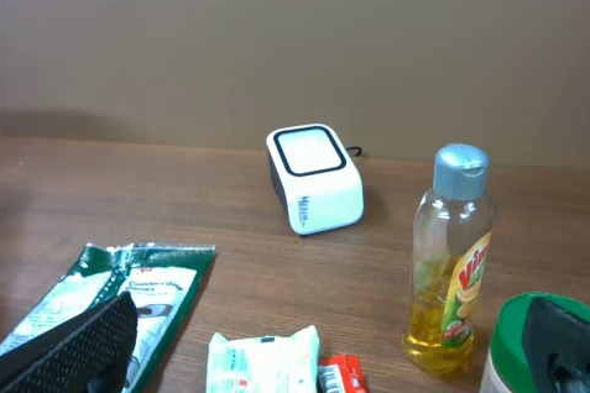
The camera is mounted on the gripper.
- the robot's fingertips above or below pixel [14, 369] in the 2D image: Above
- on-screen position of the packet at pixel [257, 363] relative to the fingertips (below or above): Below
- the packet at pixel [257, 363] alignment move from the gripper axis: Left: 5.0cm, down: 16.2cm
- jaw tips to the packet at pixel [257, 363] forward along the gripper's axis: 12.0cm
